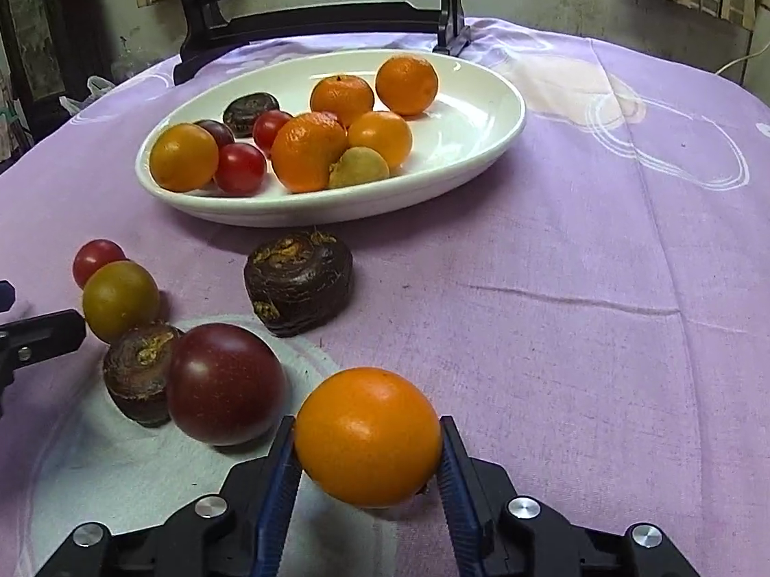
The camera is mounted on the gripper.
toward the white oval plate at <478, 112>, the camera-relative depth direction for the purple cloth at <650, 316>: farther
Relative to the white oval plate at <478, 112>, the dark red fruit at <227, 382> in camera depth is closer.
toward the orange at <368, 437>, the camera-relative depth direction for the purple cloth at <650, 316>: closer
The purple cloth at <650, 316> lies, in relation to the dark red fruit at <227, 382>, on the right side of it in the image.
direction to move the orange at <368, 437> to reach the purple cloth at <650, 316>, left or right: right
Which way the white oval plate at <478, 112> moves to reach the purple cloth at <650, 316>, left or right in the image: right.
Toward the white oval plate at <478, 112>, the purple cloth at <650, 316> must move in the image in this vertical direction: up.
